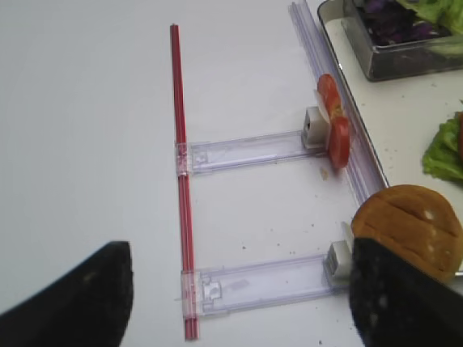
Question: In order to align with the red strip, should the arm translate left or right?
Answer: Left

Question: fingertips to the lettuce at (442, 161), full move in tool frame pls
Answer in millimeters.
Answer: Right by 191 mm, down by 53 mm, forward by 246 mm

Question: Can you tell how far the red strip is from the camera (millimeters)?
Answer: Approximately 379 mm

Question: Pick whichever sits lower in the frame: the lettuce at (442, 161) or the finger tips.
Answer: The finger tips

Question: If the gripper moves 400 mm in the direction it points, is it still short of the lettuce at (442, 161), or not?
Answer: No

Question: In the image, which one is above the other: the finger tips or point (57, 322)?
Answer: The finger tips

